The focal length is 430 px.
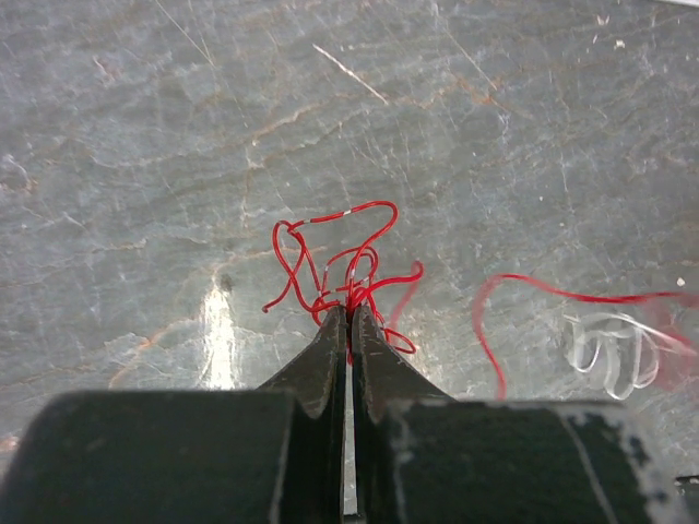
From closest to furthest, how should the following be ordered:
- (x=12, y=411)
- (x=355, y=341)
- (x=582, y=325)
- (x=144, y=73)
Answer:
(x=355, y=341) < (x=12, y=411) < (x=144, y=73) < (x=582, y=325)

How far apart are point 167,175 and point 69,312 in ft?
0.36

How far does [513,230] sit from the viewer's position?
323mm

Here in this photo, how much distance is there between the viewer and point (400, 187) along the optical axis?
0.31 m

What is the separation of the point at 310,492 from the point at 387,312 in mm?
251

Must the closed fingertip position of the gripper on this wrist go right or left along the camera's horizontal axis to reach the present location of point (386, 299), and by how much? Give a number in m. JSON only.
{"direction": "right", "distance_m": 0.023}

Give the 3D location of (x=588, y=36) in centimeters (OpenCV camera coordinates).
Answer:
(19.1, -18.6, 34.8)

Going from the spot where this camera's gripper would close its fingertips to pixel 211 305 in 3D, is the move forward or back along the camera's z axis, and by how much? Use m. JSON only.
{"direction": "forward", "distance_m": 0.137}

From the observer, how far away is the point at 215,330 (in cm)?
28.5

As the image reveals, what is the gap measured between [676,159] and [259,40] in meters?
0.35

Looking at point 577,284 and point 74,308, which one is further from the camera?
point 577,284

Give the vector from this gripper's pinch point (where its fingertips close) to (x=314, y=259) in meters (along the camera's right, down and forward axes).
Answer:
(-0.027, -0.022, 0.150)

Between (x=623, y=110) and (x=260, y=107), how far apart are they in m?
0.29

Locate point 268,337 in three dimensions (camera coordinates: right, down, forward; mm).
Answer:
(-60, 51, 289)

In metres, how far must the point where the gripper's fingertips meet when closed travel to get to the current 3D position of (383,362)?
0.06

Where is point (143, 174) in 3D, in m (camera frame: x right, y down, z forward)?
(-0.143, -0.060, 0.287)

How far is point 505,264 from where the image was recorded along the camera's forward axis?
319 millimetres

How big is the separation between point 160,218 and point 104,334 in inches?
3.26

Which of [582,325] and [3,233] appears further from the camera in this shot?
[582,325]

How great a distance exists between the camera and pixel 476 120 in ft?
1.07

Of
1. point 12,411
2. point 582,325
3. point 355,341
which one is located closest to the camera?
point 355,341

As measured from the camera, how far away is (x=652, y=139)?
1.144ft

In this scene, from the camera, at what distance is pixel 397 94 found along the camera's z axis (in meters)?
0.32

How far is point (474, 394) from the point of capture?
0.31 metres

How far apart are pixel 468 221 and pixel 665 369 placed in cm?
19.7

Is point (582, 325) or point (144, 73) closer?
point (144, 73)

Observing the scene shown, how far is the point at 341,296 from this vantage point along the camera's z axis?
0.30 m
